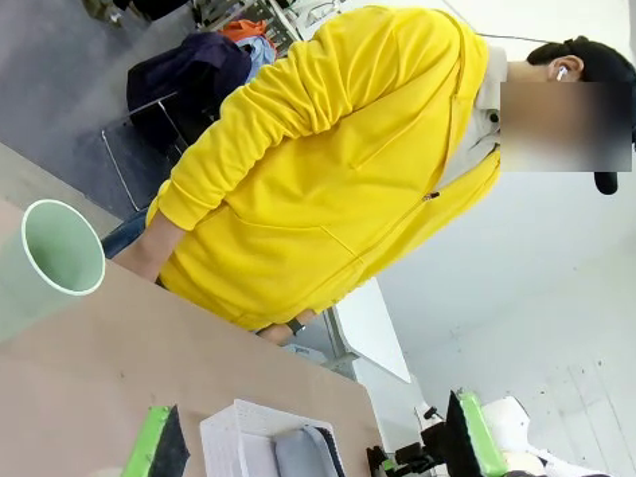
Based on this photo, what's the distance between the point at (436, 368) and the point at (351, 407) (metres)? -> The direct distance between the point at (436, 368) and the point at (351, 407) works out to 2.89 meters.
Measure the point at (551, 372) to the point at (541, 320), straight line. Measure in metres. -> Straight-line distance, the point at (551, 372) to the point at (541, 320): 0.44 meters.
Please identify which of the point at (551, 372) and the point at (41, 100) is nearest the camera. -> When the point at (551, 372) and the point at (41, 100) are compared by distance to the camera, the closer is the point at (41, 100).
